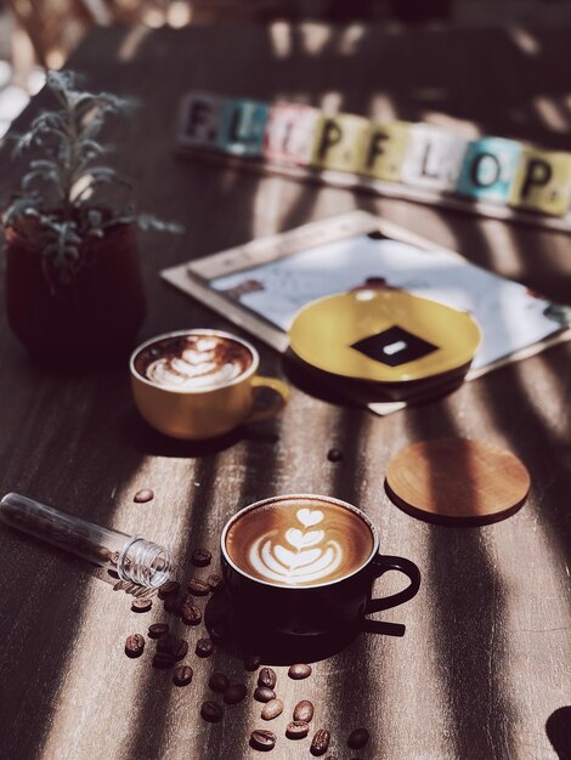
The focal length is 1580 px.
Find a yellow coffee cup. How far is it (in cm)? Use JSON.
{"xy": [201, 384], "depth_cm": 111.9}
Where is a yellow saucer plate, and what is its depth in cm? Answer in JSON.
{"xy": [383, 336], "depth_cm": 120.8}
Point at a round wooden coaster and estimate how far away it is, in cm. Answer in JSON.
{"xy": [457, 481], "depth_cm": 105.8}
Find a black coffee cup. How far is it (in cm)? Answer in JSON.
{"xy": [316, 596], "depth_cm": 91.6}
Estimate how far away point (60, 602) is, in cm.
96.8
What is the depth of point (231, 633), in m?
0.95
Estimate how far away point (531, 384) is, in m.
1.18
